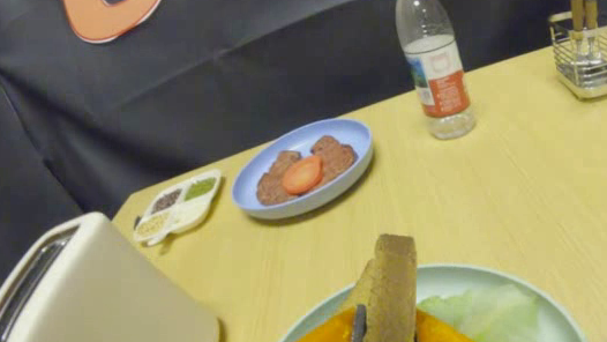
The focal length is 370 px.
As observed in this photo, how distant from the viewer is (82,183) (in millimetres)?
905

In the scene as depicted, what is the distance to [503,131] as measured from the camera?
1.314 feet

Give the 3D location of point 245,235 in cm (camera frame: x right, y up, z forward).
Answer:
(-7.5, -9.1, 45.6)

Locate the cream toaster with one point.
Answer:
(91, 336)

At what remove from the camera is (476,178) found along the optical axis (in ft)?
1.165

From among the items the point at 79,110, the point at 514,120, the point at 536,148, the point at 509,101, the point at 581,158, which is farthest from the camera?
the point at 79,110

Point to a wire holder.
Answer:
[589, 53]

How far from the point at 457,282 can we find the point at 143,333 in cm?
23.0

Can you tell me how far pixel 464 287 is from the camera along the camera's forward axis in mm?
231

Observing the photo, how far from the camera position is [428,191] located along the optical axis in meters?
0.374

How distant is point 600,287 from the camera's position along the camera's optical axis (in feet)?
0.611

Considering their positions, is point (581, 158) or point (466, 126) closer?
point (581, 158)

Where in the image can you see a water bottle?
(433,59)

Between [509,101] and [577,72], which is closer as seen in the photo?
[577,72]

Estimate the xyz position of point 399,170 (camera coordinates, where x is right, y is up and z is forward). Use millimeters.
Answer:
(114, 0, 433)

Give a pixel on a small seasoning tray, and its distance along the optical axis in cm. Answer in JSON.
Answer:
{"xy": [178, 205], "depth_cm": 59.1}

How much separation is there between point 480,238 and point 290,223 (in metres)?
0.224

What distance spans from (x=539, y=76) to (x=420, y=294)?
446 mm

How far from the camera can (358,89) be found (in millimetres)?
763

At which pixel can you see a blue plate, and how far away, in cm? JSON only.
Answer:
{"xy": [259, 198], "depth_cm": 49.6}

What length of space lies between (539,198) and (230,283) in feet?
1.085

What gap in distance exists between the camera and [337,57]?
728 millimetres
